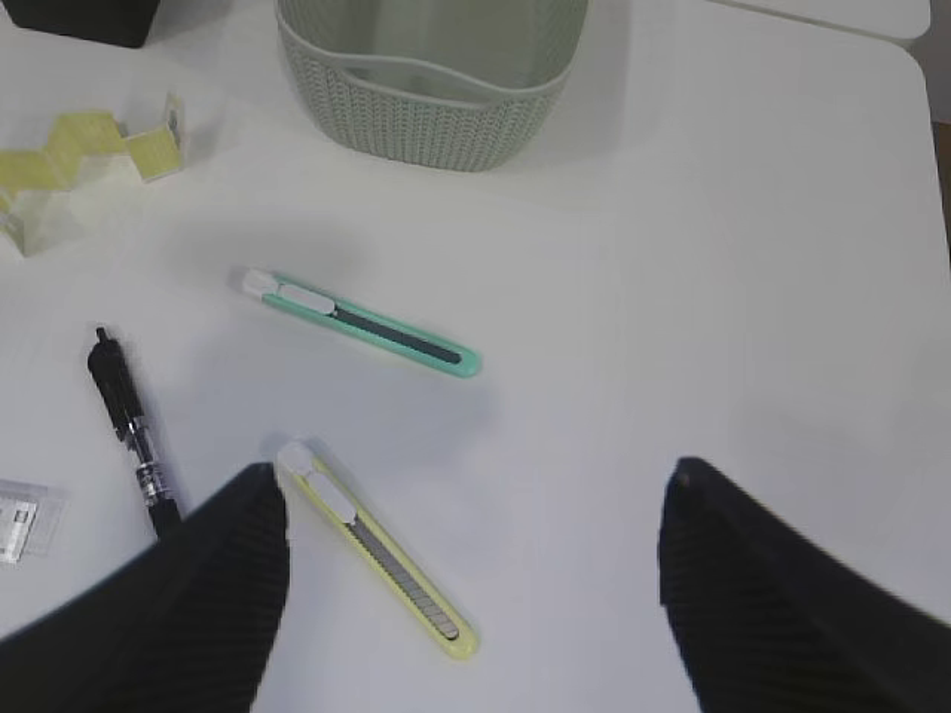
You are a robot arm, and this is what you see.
Prompt: With respect to the gripper, is the yellow waste paper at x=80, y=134 located on the left or on the right?
A. left
B. right
Response: A

Prompt: Would you say the basket at x=427, y=82 is left or right of the gripper?
A. left
B. right
Response: A

Prompt: From where this photo was taken, how far away is the basket at x=427, y=82?
A. 19.7 cm
B. 35.1 cm
Response: B

Prompt: How far ahead of the fingertips is the yellow waste paper, measured along the gripper's pointing direction?
A. 29.6 cm
B. 55.3 cm
C. 103.5 cm
D. 193.5 cm
Response: A

